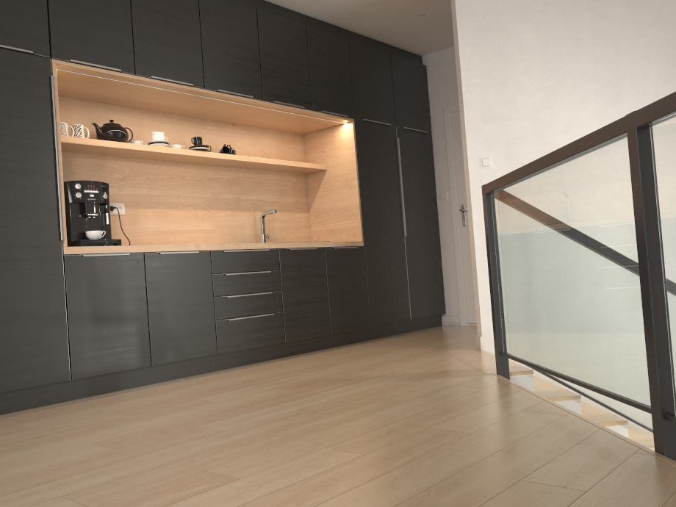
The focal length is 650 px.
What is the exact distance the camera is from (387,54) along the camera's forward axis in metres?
6.02

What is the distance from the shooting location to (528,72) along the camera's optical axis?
4474mm

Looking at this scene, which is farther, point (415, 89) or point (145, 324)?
point (415, 89)

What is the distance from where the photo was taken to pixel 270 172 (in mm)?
5611

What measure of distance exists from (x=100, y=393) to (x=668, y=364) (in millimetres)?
3001

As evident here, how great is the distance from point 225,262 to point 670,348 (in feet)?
10.1

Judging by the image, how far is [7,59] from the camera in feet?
11.3

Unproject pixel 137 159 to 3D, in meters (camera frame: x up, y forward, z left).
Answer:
(0.67, 4.64, 1.43)

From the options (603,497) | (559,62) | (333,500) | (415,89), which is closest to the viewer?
(603,497)

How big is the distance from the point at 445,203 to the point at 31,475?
4.88m

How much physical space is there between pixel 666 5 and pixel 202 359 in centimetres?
401

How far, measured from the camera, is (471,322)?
6.25 meters

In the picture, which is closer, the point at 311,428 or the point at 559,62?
the point at 311,428

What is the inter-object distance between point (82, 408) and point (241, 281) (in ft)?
4.80

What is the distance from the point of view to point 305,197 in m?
5.91

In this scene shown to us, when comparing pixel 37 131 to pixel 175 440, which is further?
pixel 37 131

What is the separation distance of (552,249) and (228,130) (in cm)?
333

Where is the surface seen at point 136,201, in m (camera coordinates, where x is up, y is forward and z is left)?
(0.37, 4.61, 1.43)

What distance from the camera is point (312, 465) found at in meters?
2.04

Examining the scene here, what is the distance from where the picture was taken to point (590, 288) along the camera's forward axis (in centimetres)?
232

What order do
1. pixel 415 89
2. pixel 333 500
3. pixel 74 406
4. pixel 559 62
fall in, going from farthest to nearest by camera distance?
pixel 415 89, pixel 559 62, pixel 74 406, pixel 333 500

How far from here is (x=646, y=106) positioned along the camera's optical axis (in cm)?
184

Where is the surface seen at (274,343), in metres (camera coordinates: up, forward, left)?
(-0.65, 4.70, 0.46)
